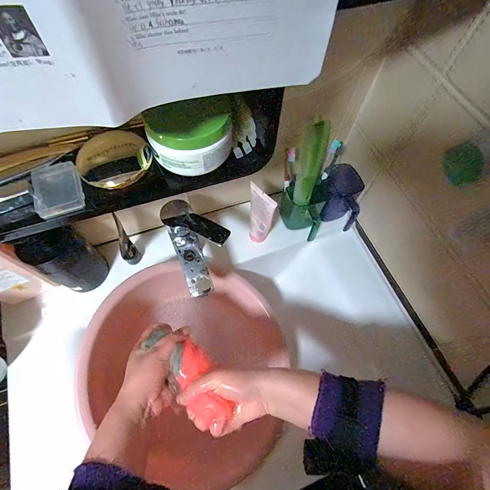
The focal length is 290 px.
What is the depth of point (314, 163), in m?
0.529
